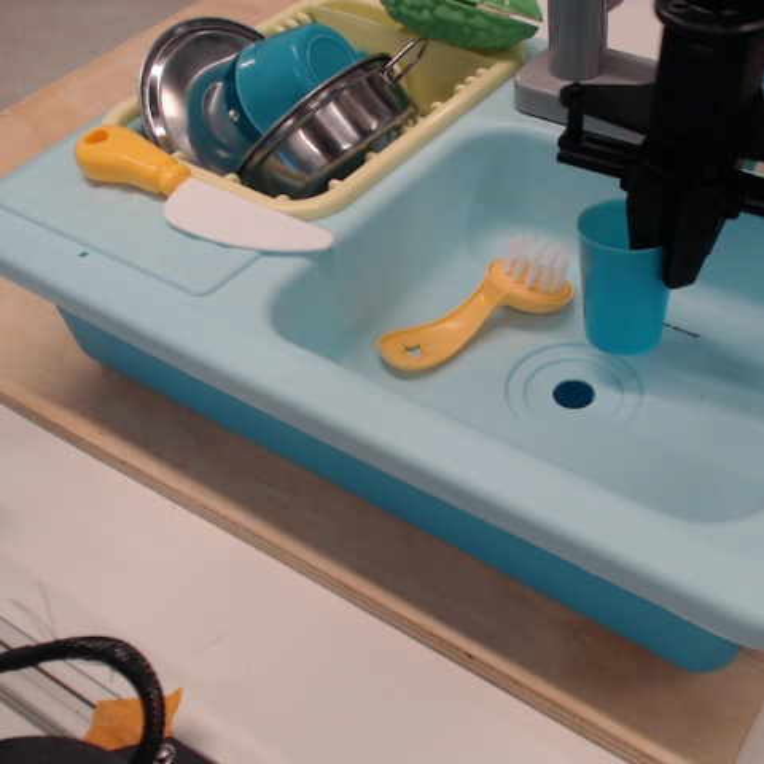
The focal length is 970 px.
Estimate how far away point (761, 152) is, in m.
0.33
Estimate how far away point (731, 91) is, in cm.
31.3
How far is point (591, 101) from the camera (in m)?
0.35
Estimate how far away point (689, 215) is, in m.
0.35
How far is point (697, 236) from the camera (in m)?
0.36
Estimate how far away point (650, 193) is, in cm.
35.2
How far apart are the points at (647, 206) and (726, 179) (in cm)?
3.1
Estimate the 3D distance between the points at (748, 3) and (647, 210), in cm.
8.6
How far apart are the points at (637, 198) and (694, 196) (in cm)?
2.2
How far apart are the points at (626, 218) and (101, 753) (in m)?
0.25
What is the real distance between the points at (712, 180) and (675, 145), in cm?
1.9
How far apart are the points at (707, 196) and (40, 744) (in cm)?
26.9
